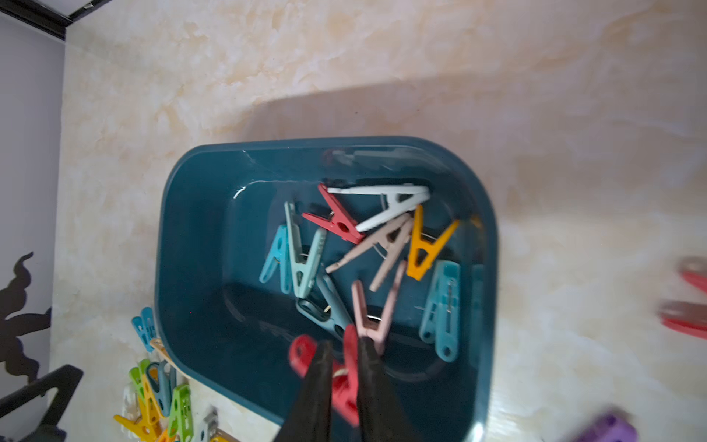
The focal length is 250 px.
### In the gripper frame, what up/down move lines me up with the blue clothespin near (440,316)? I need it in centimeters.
3.8 centimeters down.

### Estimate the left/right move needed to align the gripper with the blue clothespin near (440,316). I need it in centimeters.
6.0 centimeters right.

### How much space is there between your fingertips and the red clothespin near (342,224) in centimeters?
Approx. 11.6 centimeters.

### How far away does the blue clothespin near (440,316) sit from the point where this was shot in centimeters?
Approx. 15.9 centimeters.

